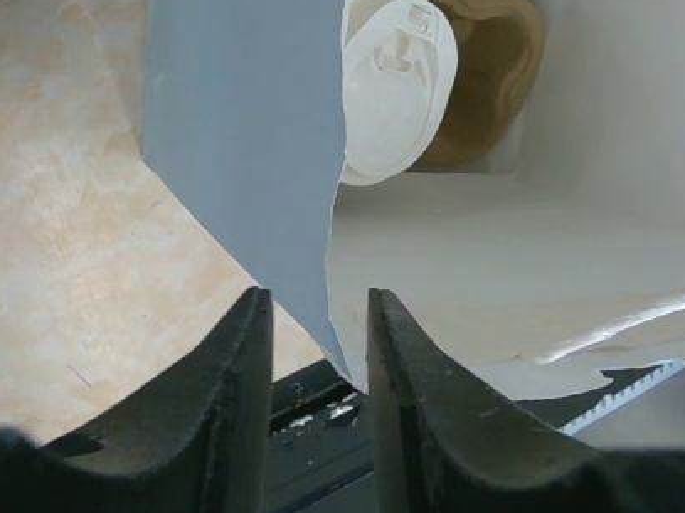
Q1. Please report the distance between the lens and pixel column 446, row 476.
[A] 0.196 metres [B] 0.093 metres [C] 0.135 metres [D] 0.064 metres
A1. [D]

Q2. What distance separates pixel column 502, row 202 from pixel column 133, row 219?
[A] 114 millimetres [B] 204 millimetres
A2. [B]

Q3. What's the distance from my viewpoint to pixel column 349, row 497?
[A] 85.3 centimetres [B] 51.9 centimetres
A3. [B]

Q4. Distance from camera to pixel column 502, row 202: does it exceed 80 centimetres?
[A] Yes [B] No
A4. [B]

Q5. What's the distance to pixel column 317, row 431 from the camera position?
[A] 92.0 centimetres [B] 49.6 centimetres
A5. [B]

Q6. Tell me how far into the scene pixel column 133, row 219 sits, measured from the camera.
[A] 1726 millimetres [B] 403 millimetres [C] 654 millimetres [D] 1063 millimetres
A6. [B]

